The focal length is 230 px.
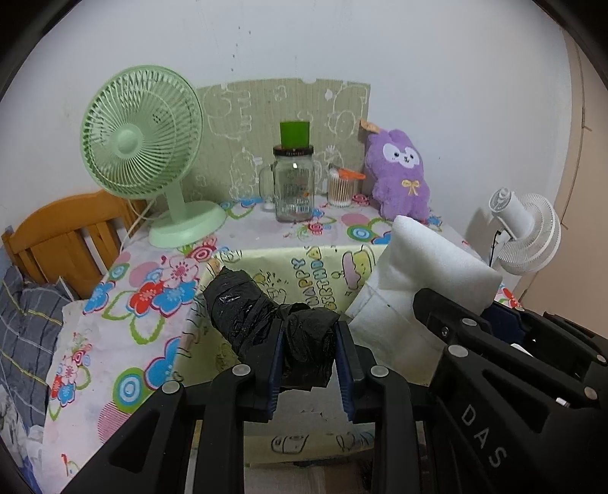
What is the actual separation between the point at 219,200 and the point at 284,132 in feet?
0.858

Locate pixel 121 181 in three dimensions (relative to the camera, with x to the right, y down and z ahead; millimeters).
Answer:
(-279, -126, 252)

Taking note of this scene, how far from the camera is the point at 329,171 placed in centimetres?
47.9

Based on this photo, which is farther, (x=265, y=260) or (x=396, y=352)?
(x=265, y=260)

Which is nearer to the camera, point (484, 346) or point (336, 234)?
point (484, 346)

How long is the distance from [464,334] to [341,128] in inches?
20.40

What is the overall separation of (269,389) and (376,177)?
47.7cm

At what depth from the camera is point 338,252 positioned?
19.8 centimetres

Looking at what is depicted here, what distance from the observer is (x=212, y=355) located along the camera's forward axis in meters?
0.149

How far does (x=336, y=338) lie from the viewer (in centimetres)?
10.4

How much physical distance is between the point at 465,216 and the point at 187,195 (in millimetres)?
849

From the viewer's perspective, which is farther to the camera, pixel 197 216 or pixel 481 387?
pixel 197 216

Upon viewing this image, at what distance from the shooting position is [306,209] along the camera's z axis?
1.375 feet

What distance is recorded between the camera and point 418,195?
1.405 ft

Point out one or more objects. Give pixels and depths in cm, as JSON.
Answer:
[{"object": "purple plush", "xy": [400, 175], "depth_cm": 42.1}, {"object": "cotton swab cup", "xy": [339, 187], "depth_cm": 46.8}, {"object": "yellow cartoon-print box", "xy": [304, 269], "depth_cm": 20.3}, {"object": "green lid", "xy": [295, 134], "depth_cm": 34.8}, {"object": "green fan", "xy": [140, 151], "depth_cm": 23.3}]

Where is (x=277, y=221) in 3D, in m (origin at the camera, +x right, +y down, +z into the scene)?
(-0.056, -0.084, 0.441)

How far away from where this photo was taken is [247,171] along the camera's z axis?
49.8cm

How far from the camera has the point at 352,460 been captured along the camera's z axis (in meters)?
0.134
